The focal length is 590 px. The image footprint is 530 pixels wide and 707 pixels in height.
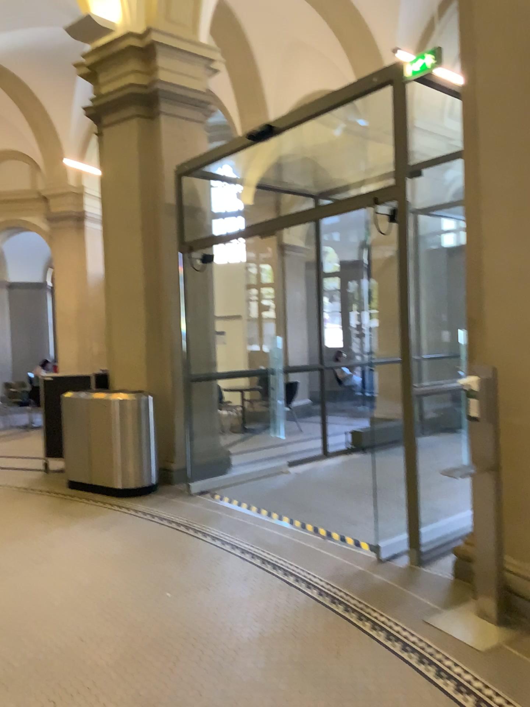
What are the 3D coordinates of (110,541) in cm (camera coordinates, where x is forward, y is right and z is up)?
(453, -118, -151)

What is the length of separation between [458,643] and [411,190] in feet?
8.63

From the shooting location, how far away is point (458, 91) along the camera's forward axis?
370 cm

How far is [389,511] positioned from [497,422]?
218 centimetres

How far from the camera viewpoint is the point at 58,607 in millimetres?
3463

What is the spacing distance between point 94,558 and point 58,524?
857 millimetres

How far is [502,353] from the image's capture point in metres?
3.25

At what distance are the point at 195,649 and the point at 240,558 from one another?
49.2 inches

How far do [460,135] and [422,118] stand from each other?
369 mm

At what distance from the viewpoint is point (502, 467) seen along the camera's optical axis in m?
3.03

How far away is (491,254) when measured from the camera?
328 cm

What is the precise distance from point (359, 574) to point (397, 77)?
3.24 m

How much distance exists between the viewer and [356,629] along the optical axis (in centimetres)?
308

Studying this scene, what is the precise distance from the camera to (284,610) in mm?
3340

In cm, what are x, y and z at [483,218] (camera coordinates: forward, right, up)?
(330, 123, 72)

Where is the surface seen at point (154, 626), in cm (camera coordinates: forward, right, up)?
(319, -59, -152)

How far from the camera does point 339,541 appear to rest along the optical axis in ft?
14.6

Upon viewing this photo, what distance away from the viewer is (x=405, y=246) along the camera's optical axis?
380 cm
